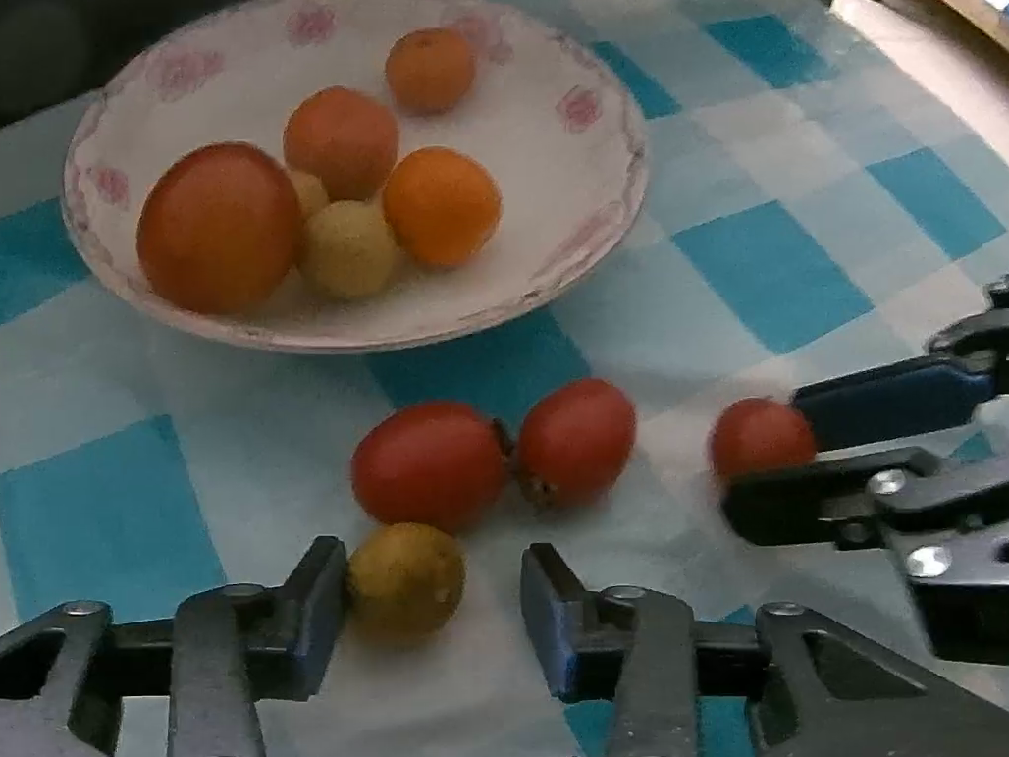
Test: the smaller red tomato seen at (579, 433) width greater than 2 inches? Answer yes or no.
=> no
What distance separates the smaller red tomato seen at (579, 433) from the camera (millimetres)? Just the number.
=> 166
